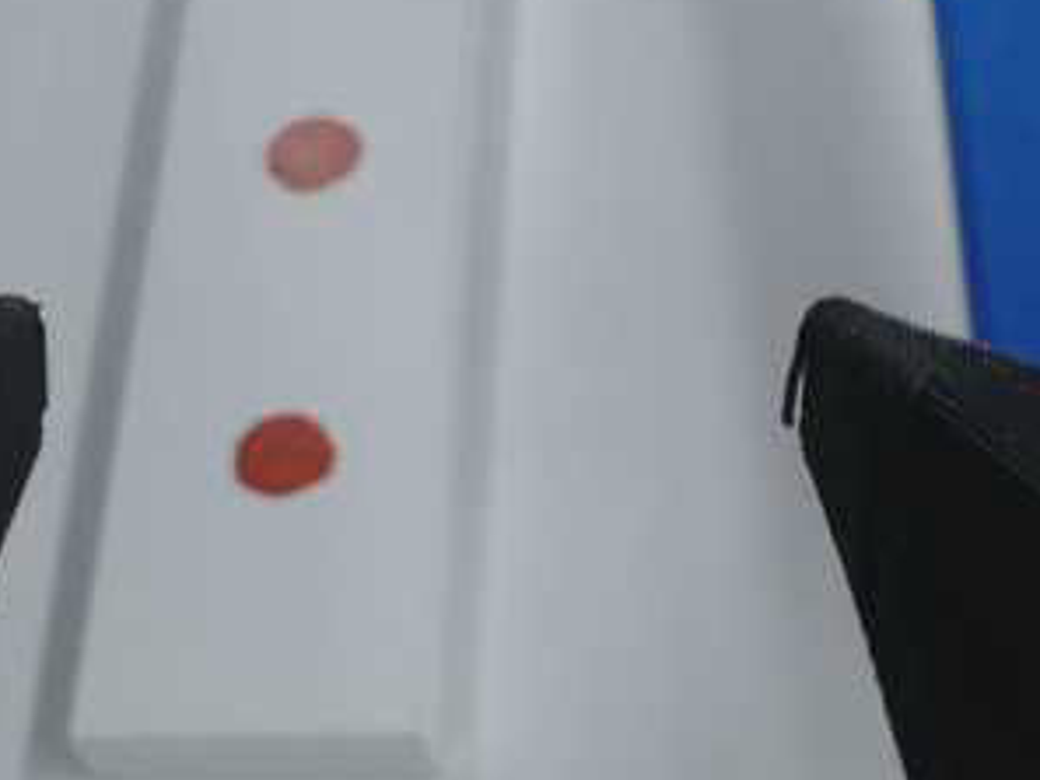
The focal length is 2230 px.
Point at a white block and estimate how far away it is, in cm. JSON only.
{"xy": [271, 631], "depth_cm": 35.1}
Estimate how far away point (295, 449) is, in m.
0.369
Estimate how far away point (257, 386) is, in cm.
37.7
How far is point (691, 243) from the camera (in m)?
0.405
